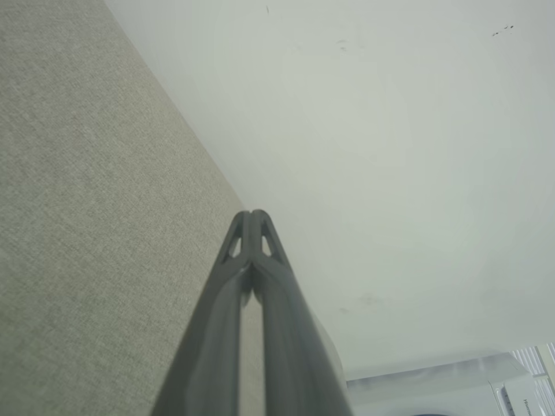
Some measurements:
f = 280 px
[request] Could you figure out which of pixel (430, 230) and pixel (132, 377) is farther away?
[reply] pixel (430, 230)
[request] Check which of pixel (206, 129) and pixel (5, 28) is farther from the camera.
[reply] pixel (206, 129)
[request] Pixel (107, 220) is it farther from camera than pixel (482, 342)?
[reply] no
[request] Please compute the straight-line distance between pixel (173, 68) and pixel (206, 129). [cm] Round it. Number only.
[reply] 13
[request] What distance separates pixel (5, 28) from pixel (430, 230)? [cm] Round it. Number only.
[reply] 80
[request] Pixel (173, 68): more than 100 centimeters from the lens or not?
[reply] no
